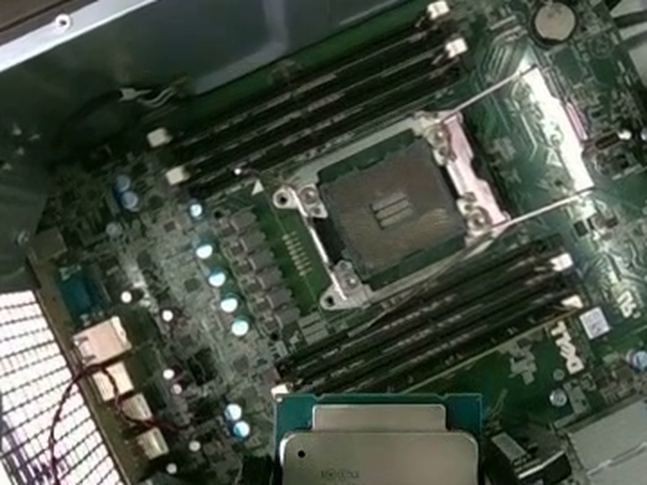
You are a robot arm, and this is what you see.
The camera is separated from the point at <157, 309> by 35 centimeters.
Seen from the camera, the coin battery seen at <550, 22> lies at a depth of 35 centimeters.
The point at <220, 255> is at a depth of 35 centimeters.
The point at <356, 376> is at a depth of 35 centimeters.
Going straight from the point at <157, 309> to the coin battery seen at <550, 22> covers 24 centimeters.
